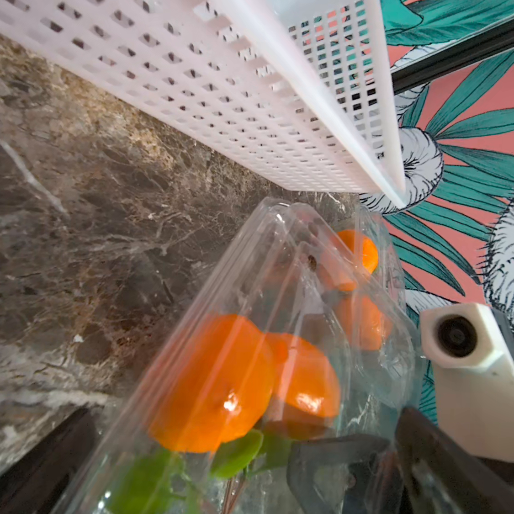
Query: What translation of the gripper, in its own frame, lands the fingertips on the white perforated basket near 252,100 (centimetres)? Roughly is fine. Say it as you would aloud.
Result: right zero centimetres, up eight centimetres and forward nine centimetres
